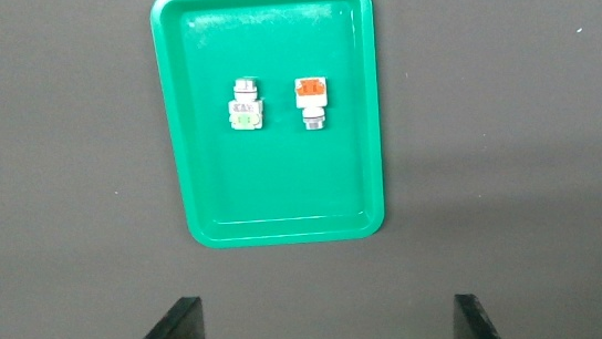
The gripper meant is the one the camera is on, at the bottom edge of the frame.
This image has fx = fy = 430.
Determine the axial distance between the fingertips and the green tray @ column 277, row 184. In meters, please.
0.427 metres
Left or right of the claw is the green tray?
left
